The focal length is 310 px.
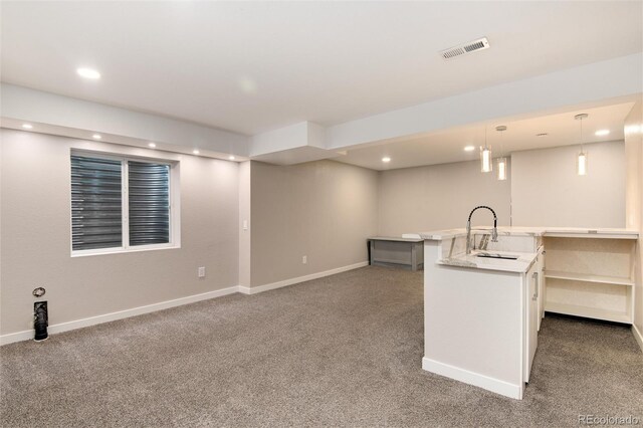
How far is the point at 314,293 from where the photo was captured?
4.97 m

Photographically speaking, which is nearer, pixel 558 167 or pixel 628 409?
pixel 628 409

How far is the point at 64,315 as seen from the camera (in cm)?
347

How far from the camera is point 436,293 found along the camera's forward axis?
8.33ft

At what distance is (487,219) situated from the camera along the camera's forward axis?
6434 mm

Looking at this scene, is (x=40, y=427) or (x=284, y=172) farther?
(x=284, y=172)

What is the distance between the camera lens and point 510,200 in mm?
6105

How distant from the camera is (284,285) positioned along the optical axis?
18.0 feet

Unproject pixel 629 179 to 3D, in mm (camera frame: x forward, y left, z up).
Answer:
(3414, -3381, 381)

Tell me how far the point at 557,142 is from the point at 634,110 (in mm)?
1964

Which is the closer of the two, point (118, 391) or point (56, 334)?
point (118, 391)

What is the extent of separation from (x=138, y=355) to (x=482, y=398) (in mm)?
2878

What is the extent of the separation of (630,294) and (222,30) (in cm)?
485

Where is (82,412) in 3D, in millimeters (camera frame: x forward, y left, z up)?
(2023, 1553, -1291)

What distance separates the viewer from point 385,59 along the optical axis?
2.46 metres

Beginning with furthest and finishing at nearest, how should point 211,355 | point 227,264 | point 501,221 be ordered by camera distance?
1. point 501,221
2. point 227,264
3. point 211,355

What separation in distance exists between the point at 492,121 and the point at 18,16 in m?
3.72

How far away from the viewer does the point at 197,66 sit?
2.54 metres

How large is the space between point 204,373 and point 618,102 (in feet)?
13.7

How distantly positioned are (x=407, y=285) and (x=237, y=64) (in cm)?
440

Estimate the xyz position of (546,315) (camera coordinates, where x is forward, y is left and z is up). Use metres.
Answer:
(3.89, -2.81, -1.28)

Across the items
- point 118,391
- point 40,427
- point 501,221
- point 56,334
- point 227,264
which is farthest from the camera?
point 501,221

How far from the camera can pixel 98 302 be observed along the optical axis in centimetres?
371
